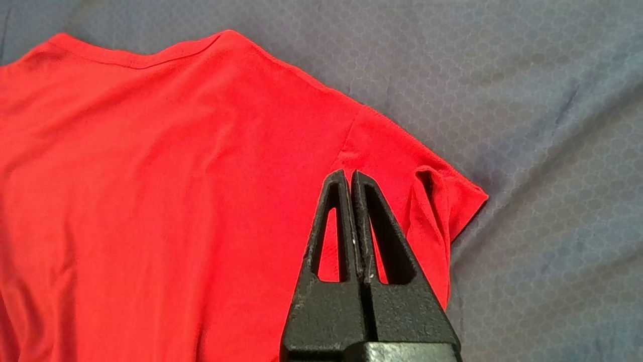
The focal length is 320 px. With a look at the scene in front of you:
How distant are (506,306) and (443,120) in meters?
0.126

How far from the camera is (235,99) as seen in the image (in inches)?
10.35

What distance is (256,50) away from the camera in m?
0.257

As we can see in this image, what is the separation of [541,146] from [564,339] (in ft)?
0.382

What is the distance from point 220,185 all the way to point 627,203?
10.72 inches

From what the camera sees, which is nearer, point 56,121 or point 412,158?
point 412,158

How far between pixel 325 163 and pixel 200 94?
4.95 inches

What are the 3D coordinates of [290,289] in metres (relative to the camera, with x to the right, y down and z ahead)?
(-0.024, 0.080, 0.241)

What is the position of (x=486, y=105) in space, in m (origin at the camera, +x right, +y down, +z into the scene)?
(0.108, -0.051, 0.213)

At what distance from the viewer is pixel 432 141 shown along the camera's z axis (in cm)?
22.3

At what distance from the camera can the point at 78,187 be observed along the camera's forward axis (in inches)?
12.16

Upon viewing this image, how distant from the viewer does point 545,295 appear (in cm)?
19.6

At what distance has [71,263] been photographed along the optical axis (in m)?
0.306

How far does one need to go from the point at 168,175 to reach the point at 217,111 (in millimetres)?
71

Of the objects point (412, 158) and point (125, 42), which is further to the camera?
point (125, 42)

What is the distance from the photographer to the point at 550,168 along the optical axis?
19.9 centimetres

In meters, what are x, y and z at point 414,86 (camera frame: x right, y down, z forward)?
(0.064, -0.068, 0.228)

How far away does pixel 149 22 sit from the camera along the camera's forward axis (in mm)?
302

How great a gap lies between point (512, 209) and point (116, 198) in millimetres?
322

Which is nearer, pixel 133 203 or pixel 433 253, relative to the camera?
pixel 433 253

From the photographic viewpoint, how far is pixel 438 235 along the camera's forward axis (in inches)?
7.82
